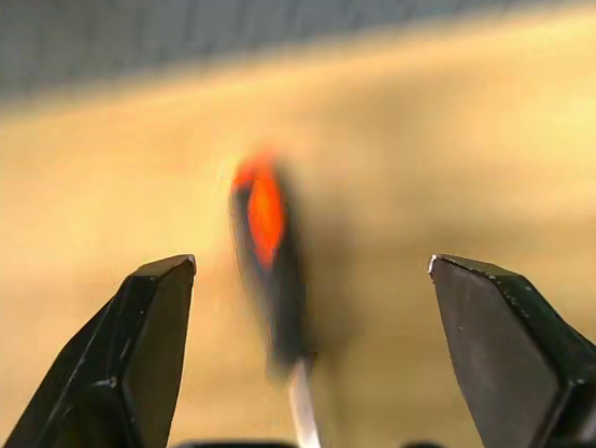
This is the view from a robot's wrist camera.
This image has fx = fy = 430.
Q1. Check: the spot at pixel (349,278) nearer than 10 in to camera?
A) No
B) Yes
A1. B) Yes

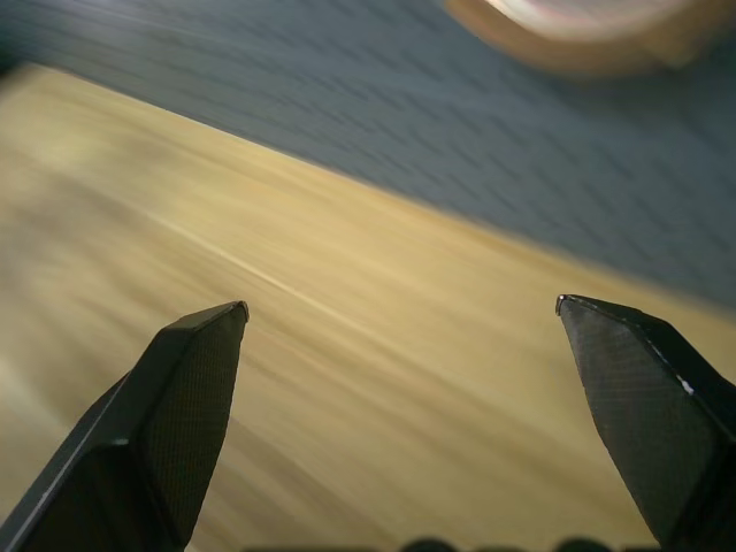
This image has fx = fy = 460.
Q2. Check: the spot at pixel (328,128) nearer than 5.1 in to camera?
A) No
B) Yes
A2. A) No

